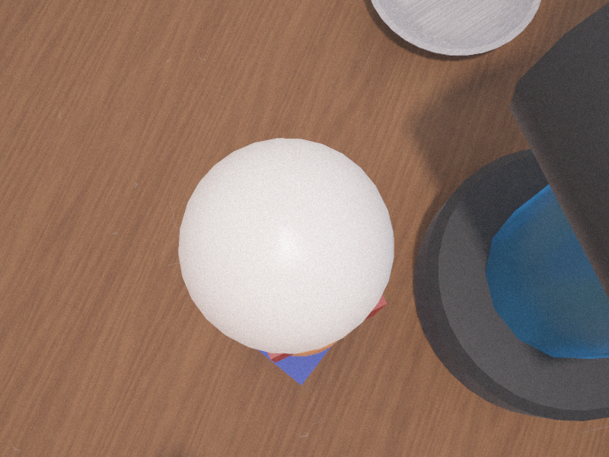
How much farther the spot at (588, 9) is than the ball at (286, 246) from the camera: 0.208 metres.
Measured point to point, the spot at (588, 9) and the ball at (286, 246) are 0.273 metres apart.
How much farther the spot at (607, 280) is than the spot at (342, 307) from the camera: 0.029 metres.
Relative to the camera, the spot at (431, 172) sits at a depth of 0.300 metres.
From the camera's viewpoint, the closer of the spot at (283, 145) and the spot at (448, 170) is the spot at (283, 145).
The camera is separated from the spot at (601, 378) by 0.245 metres.
